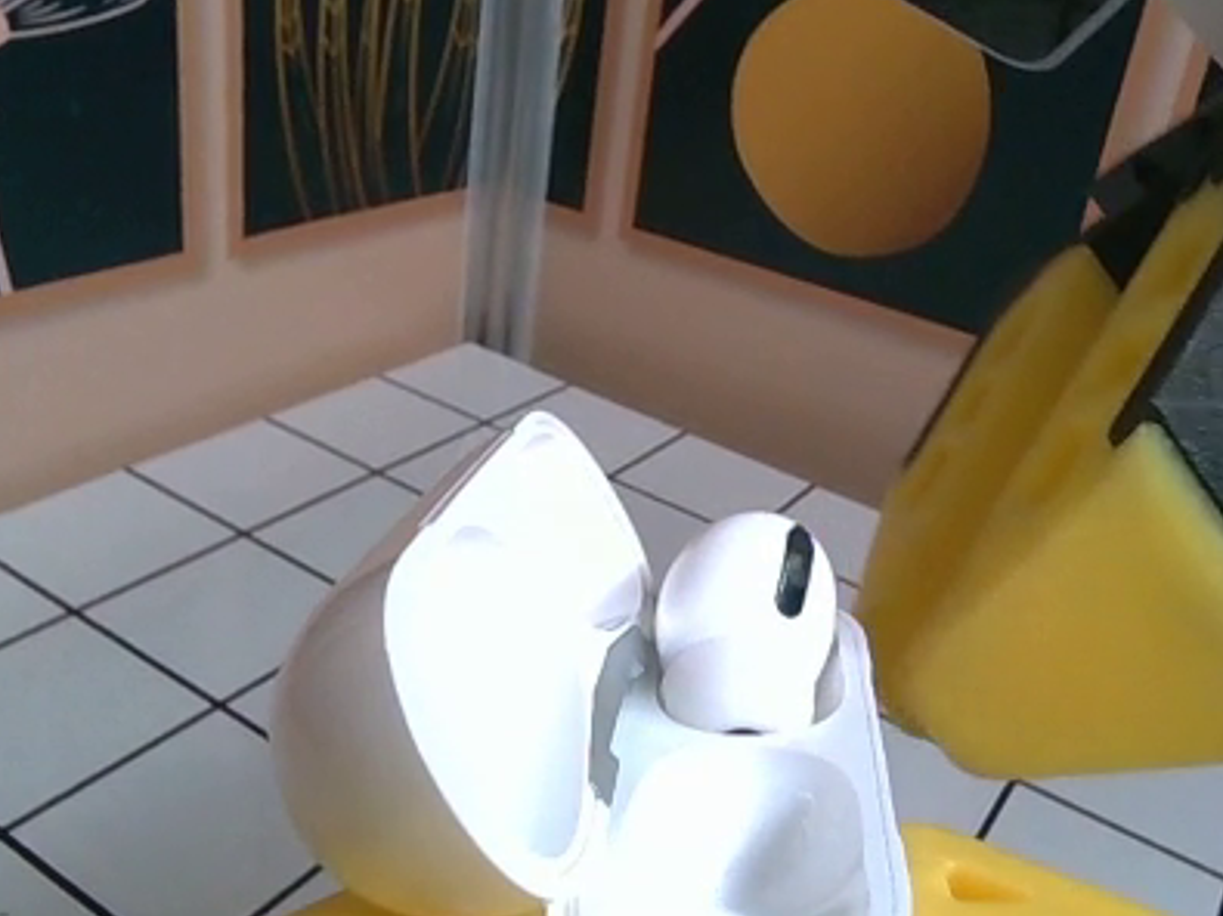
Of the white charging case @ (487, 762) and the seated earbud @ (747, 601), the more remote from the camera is the seated earbud.
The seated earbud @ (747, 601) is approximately 15 mm in width.
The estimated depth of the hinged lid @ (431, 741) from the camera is 64 mm.
